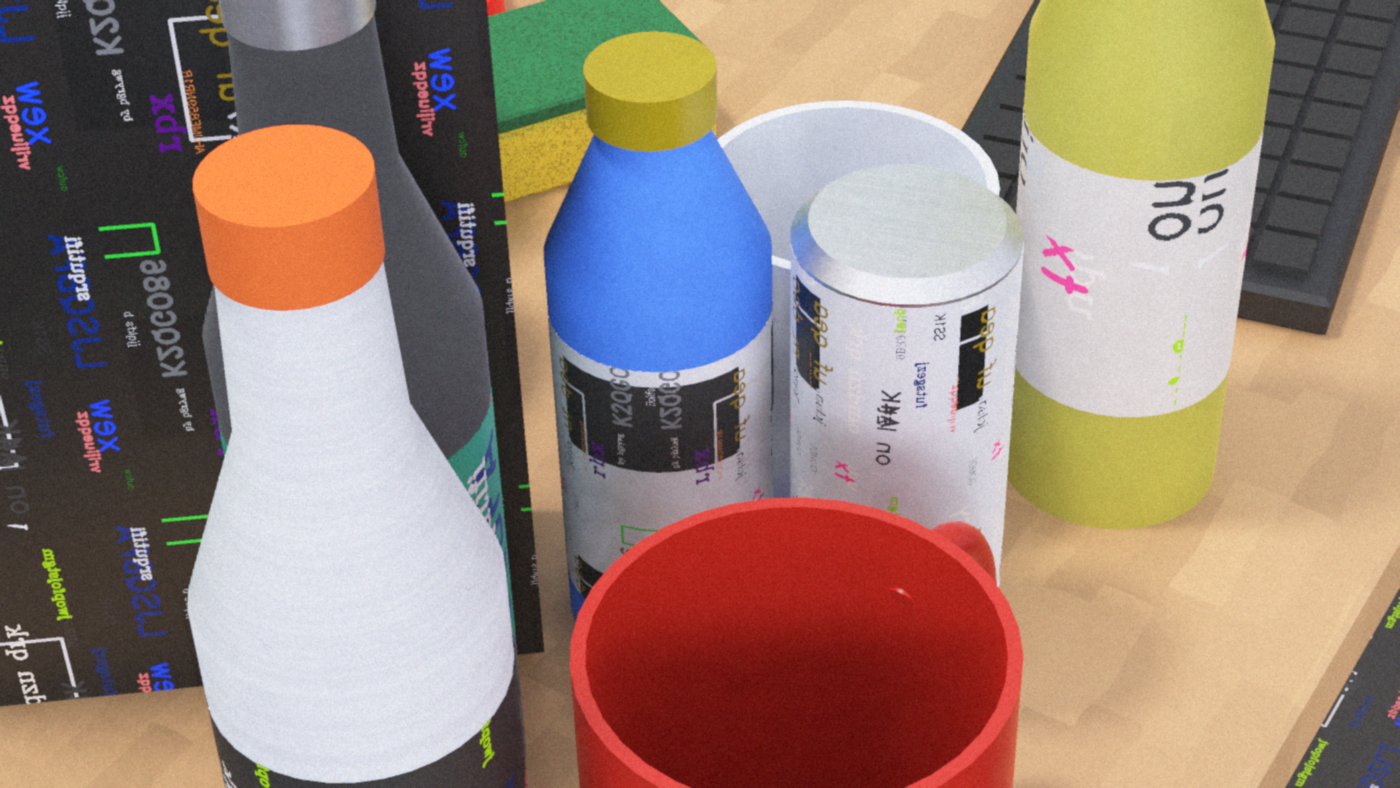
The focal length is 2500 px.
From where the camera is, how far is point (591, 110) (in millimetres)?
562

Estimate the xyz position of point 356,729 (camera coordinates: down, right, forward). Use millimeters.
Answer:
(61, -63, 457)

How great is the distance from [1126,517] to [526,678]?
0.555 ft

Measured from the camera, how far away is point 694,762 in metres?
0.567

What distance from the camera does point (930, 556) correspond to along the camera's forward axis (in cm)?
51.9

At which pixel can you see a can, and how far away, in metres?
[905,345], 0.557 metres

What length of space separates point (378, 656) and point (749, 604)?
4.55 inches

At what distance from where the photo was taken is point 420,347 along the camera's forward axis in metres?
0.517

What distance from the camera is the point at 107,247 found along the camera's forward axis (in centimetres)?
55.6

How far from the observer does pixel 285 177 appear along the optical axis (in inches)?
16.31

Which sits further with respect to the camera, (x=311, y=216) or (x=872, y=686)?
(x=872, y=686)

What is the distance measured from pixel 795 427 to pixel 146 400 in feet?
0.501

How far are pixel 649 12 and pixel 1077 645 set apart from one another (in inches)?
11.49

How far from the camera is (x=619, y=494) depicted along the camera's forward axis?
611mm

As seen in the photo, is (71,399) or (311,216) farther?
(71,399)

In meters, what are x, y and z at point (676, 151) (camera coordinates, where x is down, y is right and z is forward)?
(-0.055, -0.005, 0.563)

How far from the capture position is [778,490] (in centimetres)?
67.7
